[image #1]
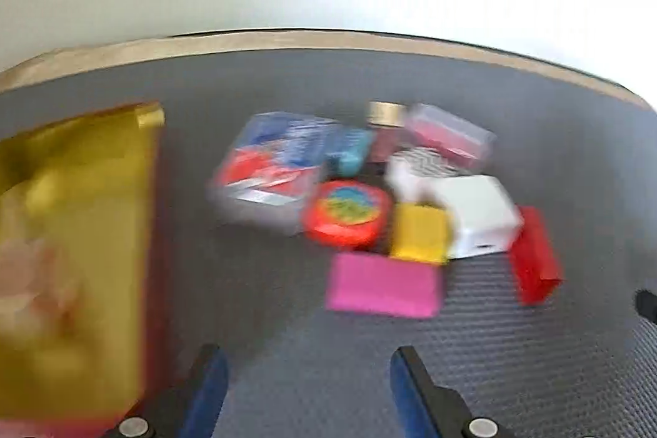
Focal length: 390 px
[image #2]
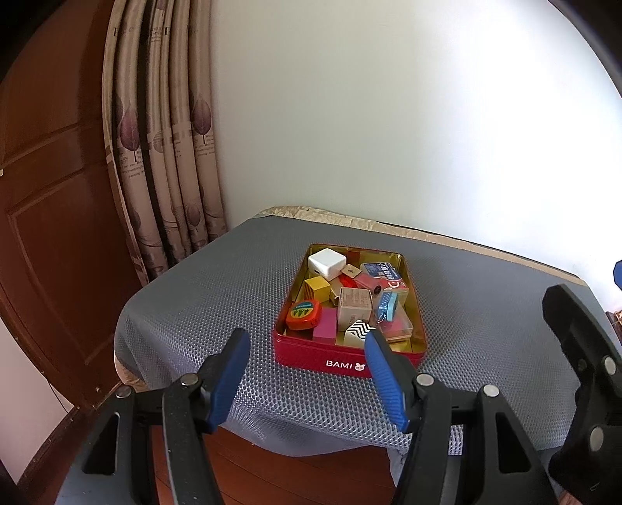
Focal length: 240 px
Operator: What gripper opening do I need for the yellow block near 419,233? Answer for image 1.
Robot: Roughly 4.0 cm.
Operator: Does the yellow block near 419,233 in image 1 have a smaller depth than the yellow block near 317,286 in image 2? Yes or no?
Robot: Yes.
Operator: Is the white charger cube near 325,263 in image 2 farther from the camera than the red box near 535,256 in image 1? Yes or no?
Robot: Yes.
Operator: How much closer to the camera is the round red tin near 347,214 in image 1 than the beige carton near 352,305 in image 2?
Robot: 4.6 cm.
